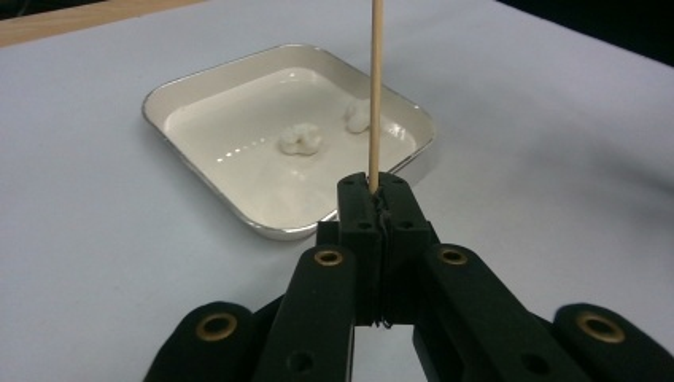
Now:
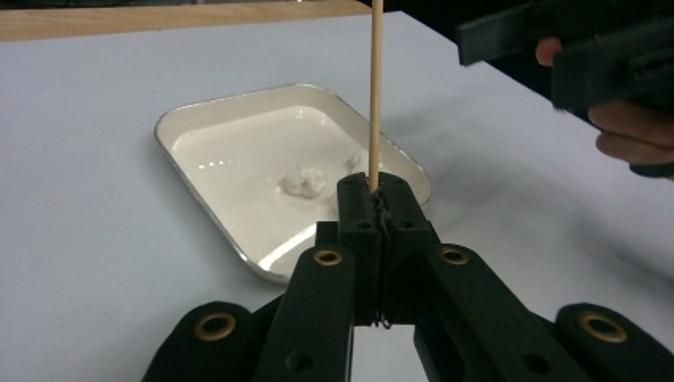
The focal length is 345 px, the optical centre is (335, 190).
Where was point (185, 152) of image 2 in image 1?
[177, 128]
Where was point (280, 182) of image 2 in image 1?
[276, 144]
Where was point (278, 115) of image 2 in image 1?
[268, 80]
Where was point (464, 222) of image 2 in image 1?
[473, 158]
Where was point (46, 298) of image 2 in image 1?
[61, 278]
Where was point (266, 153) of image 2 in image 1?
[259, 118]
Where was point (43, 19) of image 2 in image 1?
[28, 25]
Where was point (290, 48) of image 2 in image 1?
[274, 13]
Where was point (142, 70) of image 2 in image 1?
[127, 57]
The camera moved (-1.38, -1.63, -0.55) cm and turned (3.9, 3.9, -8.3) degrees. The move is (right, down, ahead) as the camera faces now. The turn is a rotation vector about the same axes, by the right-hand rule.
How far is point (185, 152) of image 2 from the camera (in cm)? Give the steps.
Same point in image 1: (177, 128)
Lens distortion: small
Corrected for the turn = (177, 128) rotated by (-3.9, -3.9, 8.3) degrees = (159, 126)
Shift in x = 159 - 185 = -26 px
Pixels from centre = 159 - 335 = -176 px
Depth = (focal length * move right - pixels from centre * move ahead) / shift = (345 * (-1.38) - (-176) * (-0.55)) / (-26) = (-476.1 - 96.8) / (-26) = -572.9 / (-26) = 22.0 cm
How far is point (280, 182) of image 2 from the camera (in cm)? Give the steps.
Same point in image 1: (276, 144)
Lens distortion: small
Corrected for the turn = (276, 144) rotated by (-3.9, -3.9, 8.3) degrees = (258, 157)
Shift in y = 157 - 182 = -25 px
Pixels from centre = 157 - 190 = -33 px
Depth = (focal length * move down - pixels from centre * move ahead) / shift = (345 * (-1.63) - (-33) * (-0.55)) / (-25) = (-562.35 - 18.15) / (-25) = -580.5 / (-25) = 23.2 cm
